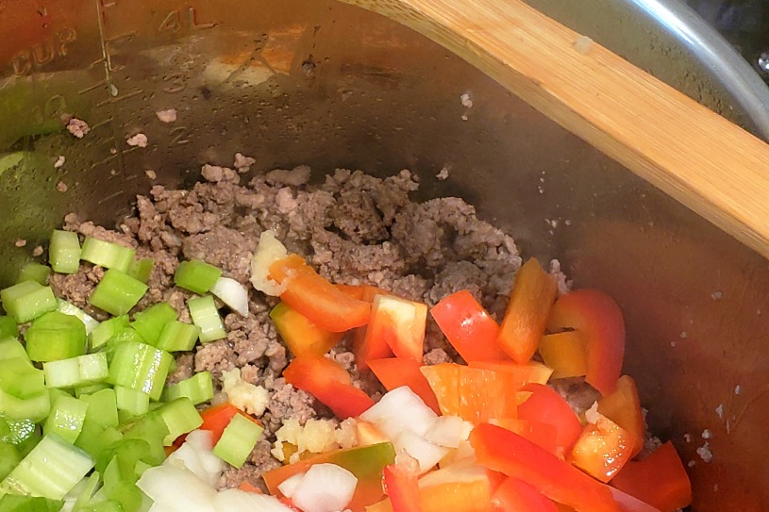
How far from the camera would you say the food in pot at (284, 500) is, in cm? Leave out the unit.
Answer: 35.8
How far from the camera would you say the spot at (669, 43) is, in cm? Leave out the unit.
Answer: 33.4
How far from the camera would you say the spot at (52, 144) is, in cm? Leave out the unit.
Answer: 36.6
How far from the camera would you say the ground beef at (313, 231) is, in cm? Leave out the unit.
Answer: 39.4
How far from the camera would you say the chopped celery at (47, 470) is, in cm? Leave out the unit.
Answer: 35.0
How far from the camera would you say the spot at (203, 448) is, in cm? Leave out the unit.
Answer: 36.8
